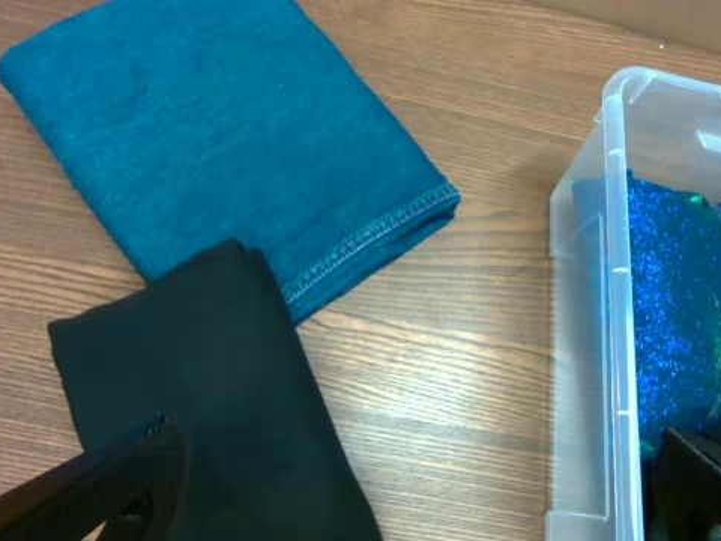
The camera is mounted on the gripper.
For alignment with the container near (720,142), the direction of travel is right.
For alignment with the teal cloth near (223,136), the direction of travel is left.
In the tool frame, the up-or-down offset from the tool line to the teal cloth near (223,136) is 0.5 cm up.
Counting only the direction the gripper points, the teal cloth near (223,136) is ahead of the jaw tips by 29.2 cm.
